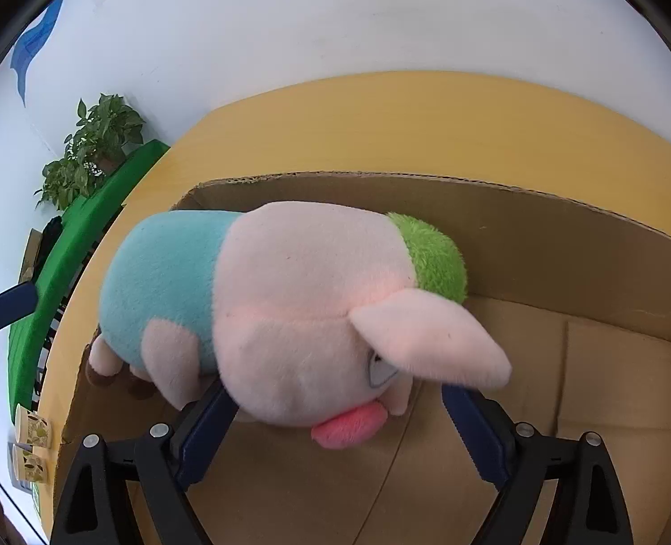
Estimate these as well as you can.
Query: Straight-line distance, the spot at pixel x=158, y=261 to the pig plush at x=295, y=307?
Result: About 0.055 metres.
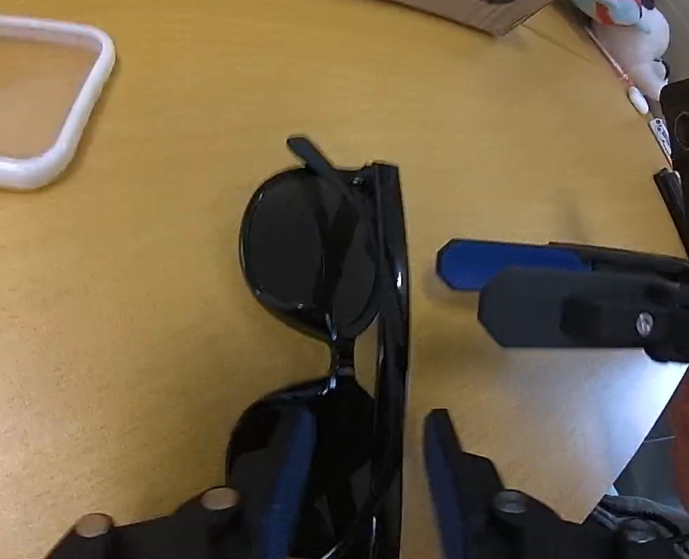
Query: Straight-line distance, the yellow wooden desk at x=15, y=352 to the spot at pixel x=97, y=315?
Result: About 0.029 metres.
